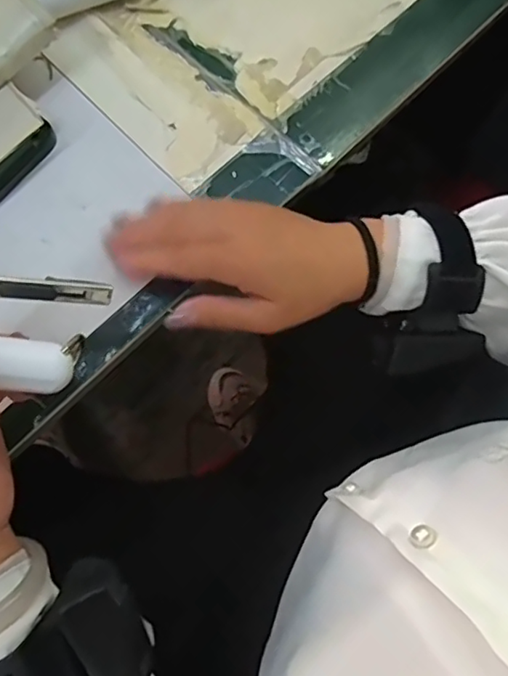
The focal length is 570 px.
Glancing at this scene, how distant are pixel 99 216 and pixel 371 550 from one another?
26.0 centimetres

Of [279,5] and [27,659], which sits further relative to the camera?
[279,5]

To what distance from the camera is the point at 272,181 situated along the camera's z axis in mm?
395

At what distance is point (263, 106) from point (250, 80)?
0.080 ft

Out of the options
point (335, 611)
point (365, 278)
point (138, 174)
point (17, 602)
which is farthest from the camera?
point (138, 174)

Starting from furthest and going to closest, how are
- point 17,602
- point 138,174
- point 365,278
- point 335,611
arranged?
point 138,174 > point 365,278 > point 17,602 > point 335,611

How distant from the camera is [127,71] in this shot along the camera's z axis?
39.9cm

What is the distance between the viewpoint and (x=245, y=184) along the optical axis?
0.390 meters

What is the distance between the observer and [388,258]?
13.48 inches

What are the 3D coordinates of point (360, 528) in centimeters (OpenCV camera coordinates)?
(4.9, 8.9, 28.6)

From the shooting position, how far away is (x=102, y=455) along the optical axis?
100.1cm

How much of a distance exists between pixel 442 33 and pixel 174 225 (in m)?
0.270

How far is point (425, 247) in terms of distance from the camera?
0.343m

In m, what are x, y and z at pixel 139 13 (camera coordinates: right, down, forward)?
(-0.088, -0.252, 0.410)

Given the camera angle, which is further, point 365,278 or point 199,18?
point 199,18

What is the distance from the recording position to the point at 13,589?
0.277 meters

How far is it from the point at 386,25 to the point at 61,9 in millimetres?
247

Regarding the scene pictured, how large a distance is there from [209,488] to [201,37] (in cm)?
38.4

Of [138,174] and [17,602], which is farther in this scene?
[138,174]

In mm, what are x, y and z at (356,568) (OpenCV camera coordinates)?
(43, 98, 261)

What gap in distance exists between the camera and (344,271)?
339mm

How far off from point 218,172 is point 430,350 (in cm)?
18.5

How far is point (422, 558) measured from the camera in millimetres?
243
